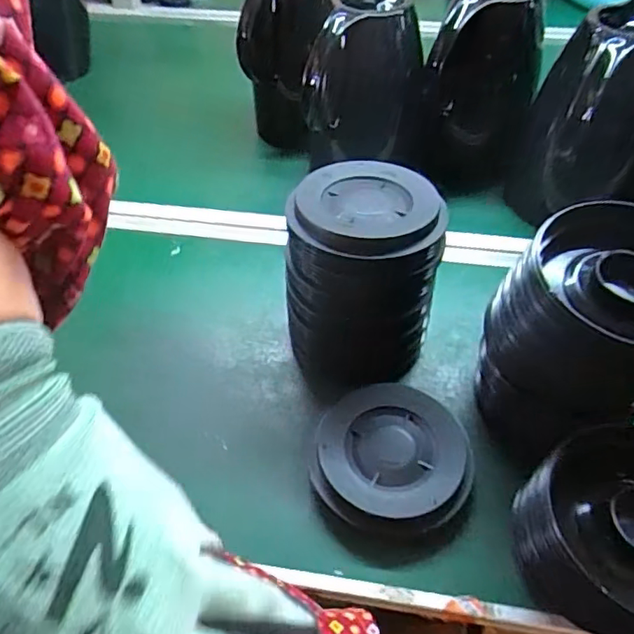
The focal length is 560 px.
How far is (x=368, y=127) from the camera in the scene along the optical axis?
669mm

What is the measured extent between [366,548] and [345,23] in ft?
1.48

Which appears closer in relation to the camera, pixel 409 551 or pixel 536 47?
pixel 409 551

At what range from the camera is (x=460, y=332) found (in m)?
0.53

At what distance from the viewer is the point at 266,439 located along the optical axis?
45.4 cm

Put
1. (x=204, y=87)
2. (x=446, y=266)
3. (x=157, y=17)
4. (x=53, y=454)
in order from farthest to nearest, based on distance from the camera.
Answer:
(x=157, y=17), (x=204, y=87), (x=446, y=266), (x=53, y=454)

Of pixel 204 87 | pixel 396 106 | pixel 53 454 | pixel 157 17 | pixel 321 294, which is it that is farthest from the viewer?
pixel 157 17

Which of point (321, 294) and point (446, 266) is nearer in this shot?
point (321, 294)

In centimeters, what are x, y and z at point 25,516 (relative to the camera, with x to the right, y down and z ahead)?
(-6.0, 4.1, 11.5)

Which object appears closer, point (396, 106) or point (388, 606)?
point (388, 606)

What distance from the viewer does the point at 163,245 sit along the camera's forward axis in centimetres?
59.9

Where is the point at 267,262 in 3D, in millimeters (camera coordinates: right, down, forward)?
(-52, -57, 583)

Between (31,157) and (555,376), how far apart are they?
0.36 meters

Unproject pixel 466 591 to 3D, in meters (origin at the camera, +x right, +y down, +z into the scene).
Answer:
(0.101, 0.185, 0.374)

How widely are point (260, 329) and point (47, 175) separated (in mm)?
378

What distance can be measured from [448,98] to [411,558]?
19.27 inches

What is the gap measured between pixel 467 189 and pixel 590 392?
32.3cm

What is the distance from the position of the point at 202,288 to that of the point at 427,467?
0.28 meters

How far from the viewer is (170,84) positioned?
91.2 centimetres

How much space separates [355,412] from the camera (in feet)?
1.44

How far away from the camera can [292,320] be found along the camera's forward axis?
0.48 meters

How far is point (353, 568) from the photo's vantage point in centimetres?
38.6

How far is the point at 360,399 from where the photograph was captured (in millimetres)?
444
